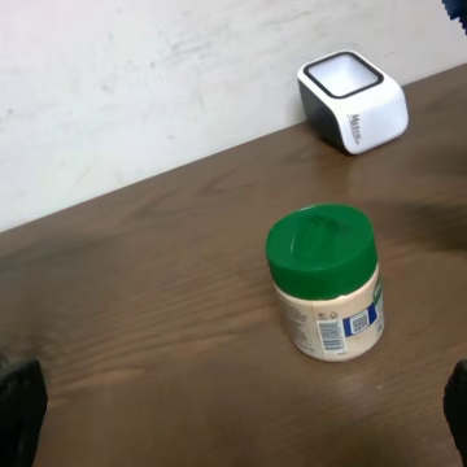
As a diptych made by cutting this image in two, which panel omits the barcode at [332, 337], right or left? left
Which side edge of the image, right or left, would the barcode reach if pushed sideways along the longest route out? left
